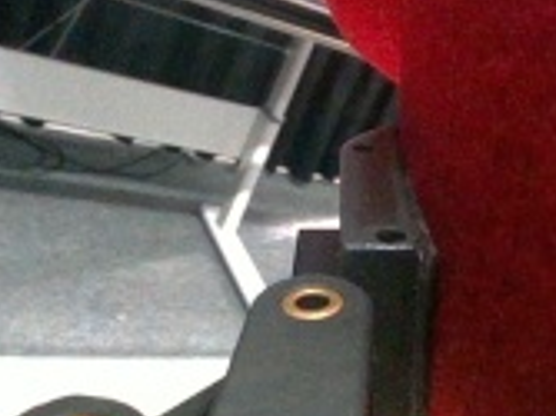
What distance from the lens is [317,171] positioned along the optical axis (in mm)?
2583

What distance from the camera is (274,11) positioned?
1096 millimetres

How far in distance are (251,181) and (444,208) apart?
1845 millimetres

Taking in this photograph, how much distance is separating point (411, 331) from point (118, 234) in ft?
5.99

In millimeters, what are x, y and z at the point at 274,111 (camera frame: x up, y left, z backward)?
(244, 4, -1814)

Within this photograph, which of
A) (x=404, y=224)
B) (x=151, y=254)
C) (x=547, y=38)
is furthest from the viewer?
(x=151, y=254)

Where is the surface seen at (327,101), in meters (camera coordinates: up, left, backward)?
(0.363, -0.174, -2.425)

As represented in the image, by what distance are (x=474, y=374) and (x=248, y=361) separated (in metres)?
0.03

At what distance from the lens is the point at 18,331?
1.44 meters

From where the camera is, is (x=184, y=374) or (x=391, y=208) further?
(x=184, y=374)

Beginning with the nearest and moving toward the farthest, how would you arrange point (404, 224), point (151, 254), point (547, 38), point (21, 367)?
point (547, 38) < point (404, 224) < point (21, 367) < point (151, 254)

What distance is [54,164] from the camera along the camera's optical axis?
2.05 meters

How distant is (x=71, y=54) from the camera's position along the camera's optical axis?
1.92 metres

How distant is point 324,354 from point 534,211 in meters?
0.02

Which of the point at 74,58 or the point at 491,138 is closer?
the point at 491,138

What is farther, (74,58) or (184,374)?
(74,58)

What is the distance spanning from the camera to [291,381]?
6.5 cm

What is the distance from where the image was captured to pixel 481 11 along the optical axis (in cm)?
6.6

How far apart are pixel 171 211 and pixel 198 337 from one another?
0.53 metres

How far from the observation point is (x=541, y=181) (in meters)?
0.06

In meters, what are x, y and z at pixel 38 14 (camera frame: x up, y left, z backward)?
(0.481, 0.587, -1.825)

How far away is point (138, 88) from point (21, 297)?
21.12 inches

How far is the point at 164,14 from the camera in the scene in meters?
1.91
